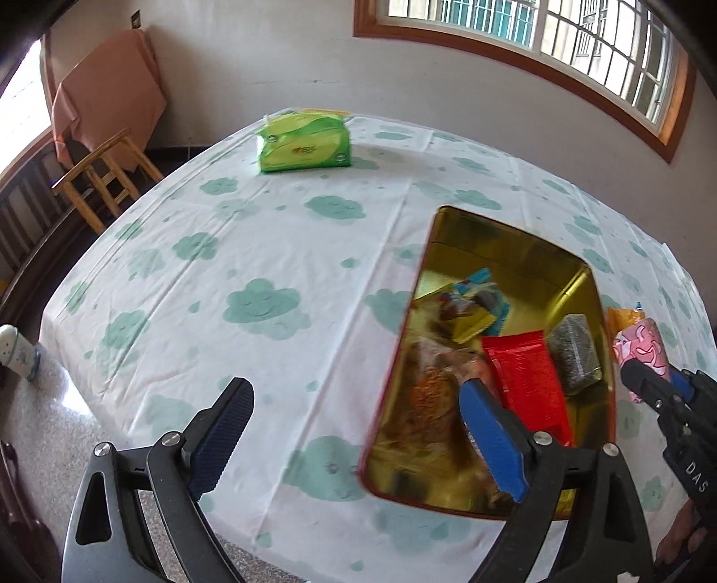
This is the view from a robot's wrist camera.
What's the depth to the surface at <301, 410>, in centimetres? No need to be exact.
18 centimetres or so.
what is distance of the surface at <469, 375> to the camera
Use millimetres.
The depth is 157 millimetres.
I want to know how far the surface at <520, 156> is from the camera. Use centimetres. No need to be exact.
92 centimetres from the camera.
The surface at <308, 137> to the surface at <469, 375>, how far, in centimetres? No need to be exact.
I get 35 centimetres.
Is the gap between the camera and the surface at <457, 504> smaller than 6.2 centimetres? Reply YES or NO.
NO
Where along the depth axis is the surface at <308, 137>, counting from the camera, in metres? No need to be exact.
Estimated at 0.33 metres.
